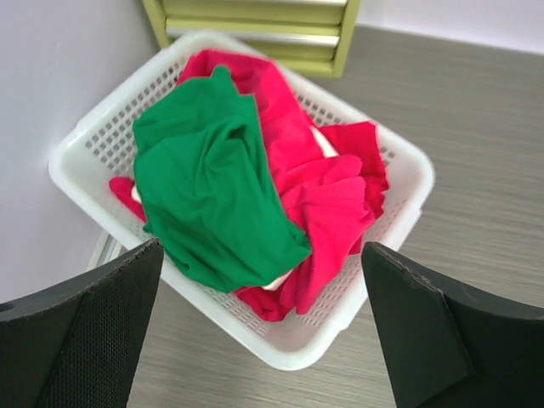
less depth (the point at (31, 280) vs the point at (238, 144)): The point at (238, 144)
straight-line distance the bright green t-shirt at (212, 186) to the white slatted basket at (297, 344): 6.4 in
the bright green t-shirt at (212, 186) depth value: 12.3 in
